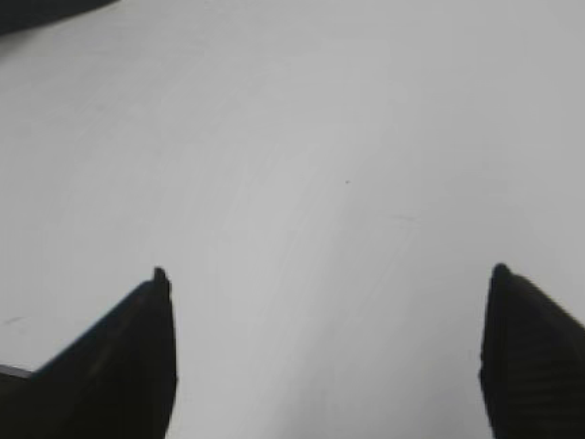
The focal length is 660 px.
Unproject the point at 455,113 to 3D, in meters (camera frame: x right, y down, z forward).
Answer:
(0.105, -0.069, 0.420)

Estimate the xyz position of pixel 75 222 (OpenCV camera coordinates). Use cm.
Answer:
(-12.0, 0.1, 38.1)

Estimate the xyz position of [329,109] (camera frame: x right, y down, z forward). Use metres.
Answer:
(0.024, -0.071, 0.424)

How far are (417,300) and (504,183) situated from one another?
0.096m

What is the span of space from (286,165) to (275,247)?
5.6 cm

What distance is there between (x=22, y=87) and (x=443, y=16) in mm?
289

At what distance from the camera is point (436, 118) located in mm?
418

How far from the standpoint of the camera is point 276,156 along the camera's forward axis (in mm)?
404

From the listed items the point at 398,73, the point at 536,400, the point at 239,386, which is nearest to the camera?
the point at 536,400

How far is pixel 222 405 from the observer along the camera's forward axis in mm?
326

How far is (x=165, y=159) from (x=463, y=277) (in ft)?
0.616

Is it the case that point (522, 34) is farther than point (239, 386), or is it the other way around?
point (522, 34)

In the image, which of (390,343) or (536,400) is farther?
(390,343)

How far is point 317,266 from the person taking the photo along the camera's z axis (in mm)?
364

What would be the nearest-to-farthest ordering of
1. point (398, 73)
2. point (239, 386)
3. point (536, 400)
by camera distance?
point (536, 400), point (239, 386), point (398, 73)

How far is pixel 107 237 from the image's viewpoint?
37.6 centimetres

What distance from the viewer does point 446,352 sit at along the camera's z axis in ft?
1.103

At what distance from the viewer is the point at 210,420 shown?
322 millimetres

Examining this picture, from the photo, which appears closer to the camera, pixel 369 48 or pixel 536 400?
pixel 536 400

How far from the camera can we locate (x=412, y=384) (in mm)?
329

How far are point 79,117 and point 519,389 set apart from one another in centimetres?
37.2

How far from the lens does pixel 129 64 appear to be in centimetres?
44.6

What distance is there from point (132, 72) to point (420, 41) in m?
0.197
